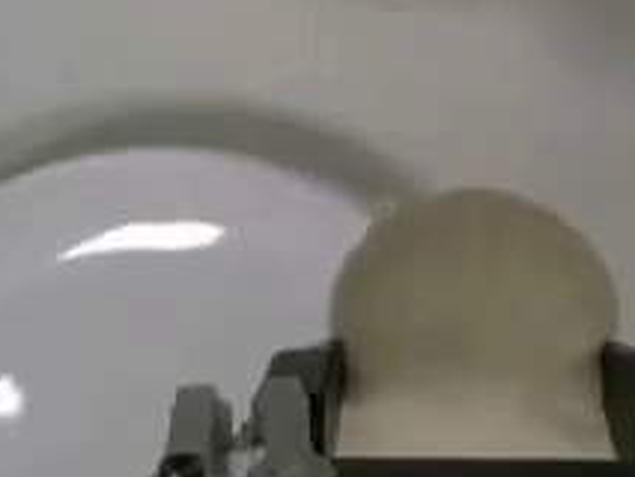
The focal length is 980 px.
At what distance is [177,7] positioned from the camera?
431 mm

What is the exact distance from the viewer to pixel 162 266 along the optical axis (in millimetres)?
428

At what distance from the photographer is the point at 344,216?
41.5cm

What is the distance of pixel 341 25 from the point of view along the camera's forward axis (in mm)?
439

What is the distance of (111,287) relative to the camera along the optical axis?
428 mm

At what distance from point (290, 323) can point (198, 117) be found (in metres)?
0.099

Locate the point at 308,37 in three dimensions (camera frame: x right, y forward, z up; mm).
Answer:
(-3, 438, 91)

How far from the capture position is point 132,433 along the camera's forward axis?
0.435m

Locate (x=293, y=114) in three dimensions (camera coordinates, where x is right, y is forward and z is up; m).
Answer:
(-0.010, 0.439, 0.056)

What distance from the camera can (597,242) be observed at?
45.6cm

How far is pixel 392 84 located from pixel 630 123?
11.8cm

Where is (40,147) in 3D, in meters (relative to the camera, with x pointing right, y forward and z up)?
(-0.117, 0.429, 0.040)

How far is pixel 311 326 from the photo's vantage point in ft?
1.434

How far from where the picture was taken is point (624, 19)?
0.452 meters

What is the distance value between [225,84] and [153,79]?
31mm
